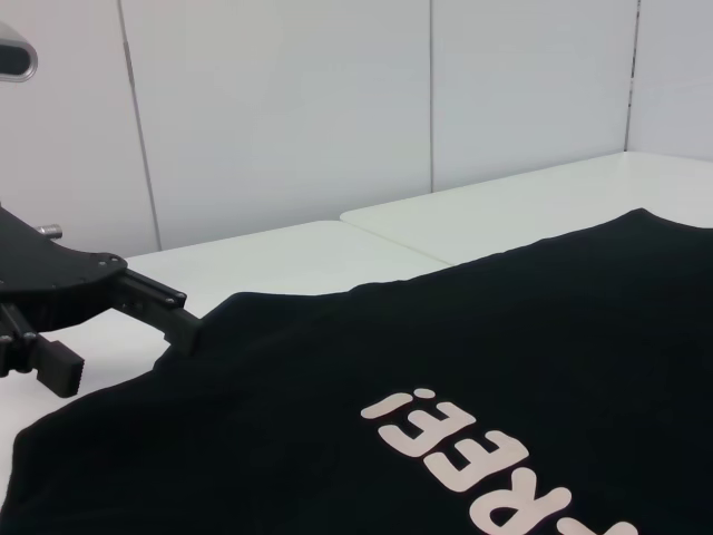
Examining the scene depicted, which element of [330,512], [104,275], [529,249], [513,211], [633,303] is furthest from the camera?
[513,211]

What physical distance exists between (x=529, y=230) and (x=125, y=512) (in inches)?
22.16

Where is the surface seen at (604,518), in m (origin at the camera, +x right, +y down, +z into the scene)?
(0.113, 0.117, 0.319)

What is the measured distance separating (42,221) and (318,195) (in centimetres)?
33.6

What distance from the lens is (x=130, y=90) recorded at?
30.19 inches

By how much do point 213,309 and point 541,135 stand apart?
672 mm

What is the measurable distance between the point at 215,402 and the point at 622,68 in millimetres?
940

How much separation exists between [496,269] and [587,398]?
0.240 meters

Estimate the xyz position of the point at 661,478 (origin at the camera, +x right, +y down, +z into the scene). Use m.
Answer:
(0.150, 0.106, 0.344)

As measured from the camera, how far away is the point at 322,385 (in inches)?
17.51

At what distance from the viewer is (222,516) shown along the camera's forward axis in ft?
1.090

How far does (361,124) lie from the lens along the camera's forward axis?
0.912m

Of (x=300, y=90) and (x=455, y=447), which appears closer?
(x=455, y=447)

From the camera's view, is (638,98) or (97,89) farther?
(638,98)

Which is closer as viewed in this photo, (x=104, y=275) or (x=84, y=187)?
(x=104, y=275)

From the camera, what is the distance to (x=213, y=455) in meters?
0.378

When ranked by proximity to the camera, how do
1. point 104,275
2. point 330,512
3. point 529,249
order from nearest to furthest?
1. point 330,512
2. point 104,275
3. point 529,249

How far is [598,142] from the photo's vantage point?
1.129 m

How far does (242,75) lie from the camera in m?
0.819

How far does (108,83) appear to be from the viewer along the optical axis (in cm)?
75.5

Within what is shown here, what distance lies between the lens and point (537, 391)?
1.413 feet

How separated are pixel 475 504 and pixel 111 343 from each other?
341mm

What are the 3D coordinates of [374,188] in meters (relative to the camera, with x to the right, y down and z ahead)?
(0.016, -0.112, 0.952)
